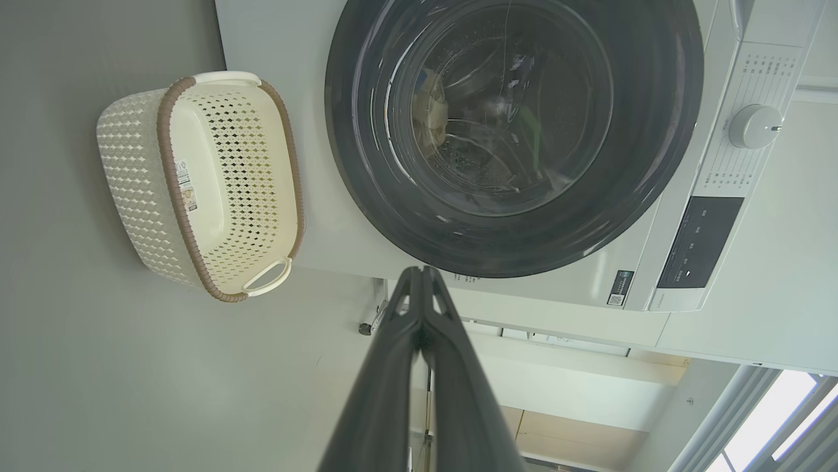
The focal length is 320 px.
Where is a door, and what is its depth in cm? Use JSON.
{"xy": [366, 196], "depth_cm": 47.0}
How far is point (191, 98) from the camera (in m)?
0.43
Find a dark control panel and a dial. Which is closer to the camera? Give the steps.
Dark control panel: pixel (700, 242), depth ~ 44.7 cm
Dial: pixel (753, 125), depth ~ 37.4 cm
Compare the depths: 37.4 < 44.7
Closer to the camera: dial
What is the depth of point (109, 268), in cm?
37.8
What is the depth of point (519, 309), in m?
1.31
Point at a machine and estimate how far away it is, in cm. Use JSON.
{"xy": [327, 222], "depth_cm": 55.1}
